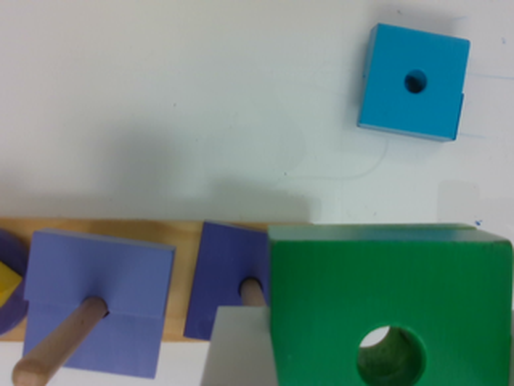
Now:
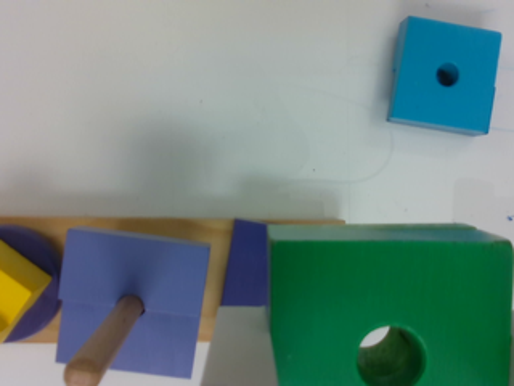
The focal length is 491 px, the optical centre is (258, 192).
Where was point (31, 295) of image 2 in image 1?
[1, 294]
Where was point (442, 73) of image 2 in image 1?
[410, 79]
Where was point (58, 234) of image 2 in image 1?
[29, 235]
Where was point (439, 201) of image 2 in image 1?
[408, 206]
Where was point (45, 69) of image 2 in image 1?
[21, 73]
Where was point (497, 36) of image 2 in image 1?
[465, 43]
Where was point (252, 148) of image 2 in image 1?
[225, 152]
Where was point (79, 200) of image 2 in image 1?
[53, 201]
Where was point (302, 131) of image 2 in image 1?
[274, 135]
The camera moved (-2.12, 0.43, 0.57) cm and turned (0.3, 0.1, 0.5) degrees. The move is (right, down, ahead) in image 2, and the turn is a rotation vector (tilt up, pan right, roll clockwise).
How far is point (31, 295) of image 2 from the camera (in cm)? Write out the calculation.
Same point in image 1: (1, 294)
Lens distortion: small
With the camera's turn undone = (1, 294) rotated by (-0.3, -0.1, -0.5) degrees = (1, 299)
Parallax in x = 1 − 31 = -30 px
Pixels from centre = 1 − 258 = -257 px
Depth = (focal length × move right − pixels from centre × move ahead) ÷ parallax = (491 × (-2.12) − (-257) × 0.57) ÷ (-30) = (-1040.92 − (-146.49)) ÷ (-30) = -894.43 ÷ (-30) = 29.8 cm
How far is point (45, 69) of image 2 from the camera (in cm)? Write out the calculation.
Same point in image 1: (21, 73)
Lens distortion: small
With the camera's turn undone = (21, 73) rotated by (-0.3, -0.1, -0.5) degrees = (19, 78)
Parallax in x = 19 − 45 = -26 px
Pixels from centre = 19 − 258 = -239 px
Depth = (focal length × move right − pixels from centre × move ahead) ÷ parallax = (491 × (-2.12) − (-239) × 0.57) ÷ (-26) = (-1040.92 − (-136.23)) ÷ (-26) = -904.69 ÷ (-26) = 34.8 cm
